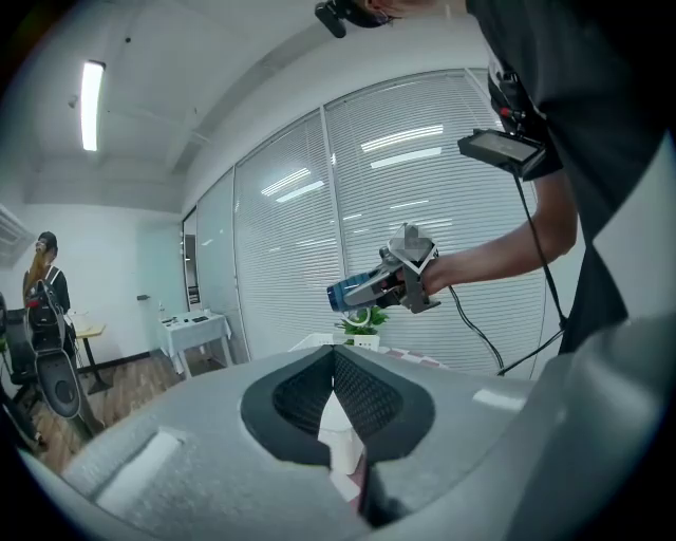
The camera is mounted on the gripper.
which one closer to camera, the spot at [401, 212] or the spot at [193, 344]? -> The spot at [401, 212].
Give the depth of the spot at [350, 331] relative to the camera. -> Around 70.9 centimeters.
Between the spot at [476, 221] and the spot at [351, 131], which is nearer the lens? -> The spot at [476, 221].
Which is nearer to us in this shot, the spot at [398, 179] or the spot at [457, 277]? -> The spot at [457, 277].
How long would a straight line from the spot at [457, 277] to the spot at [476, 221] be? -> Around 64.6 centimeters.
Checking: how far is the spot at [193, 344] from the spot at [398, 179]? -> Around 218.7 centimeters.
